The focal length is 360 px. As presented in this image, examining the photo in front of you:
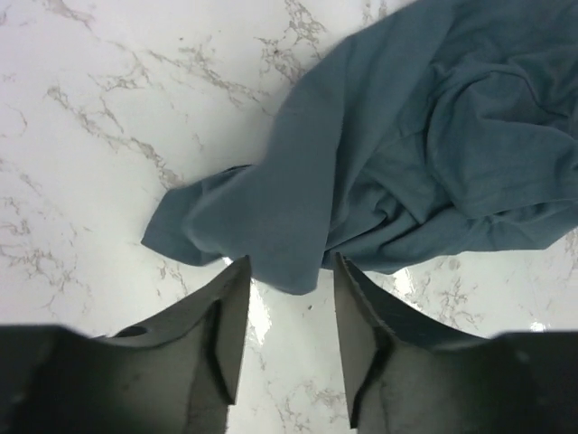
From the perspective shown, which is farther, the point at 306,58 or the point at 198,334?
the point at 306,58

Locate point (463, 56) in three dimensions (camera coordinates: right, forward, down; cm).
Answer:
(16.3, 33.8, -15.6)

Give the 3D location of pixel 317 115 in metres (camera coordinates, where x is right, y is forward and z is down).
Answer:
(0.020, 0.302, -0.088)

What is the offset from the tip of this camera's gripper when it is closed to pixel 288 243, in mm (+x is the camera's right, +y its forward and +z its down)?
(-3, 141, 2)

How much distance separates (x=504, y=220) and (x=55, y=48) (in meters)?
0.456

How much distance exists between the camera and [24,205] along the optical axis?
13.22 inches

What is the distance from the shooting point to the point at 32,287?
346 mm

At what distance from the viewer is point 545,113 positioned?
362 mm

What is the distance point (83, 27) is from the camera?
32.0 cm

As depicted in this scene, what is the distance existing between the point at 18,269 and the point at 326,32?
1.246ft

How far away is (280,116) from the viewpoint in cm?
30.4

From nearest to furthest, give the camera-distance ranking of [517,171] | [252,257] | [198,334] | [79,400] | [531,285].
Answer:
[79,400] < [198,334] < [252,257] < [517,171] < [531,285]

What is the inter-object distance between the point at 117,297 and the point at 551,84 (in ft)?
1.600

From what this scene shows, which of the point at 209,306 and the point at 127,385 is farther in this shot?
the point at 209,306

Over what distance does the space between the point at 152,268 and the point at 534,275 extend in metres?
0.417

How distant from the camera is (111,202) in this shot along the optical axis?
1.126 ft

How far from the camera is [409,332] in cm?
7.1

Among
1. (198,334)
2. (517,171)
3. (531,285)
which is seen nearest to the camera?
(198,334)

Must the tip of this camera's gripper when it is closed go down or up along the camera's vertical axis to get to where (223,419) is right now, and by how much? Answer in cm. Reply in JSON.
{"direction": "down", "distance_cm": 3.2}

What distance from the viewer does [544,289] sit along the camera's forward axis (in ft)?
1.310

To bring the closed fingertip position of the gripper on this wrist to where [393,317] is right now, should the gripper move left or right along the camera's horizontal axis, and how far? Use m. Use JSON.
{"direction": "right", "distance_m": 0.025}

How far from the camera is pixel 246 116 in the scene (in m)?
0.344

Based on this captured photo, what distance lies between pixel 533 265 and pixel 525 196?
0.377 ft

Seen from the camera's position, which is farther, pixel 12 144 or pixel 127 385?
pixel 12 144

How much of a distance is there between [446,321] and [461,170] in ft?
0.567

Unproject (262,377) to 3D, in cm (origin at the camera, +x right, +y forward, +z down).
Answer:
(-3.5, 38.2, 17.3)

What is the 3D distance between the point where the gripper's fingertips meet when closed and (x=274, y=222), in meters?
0.139
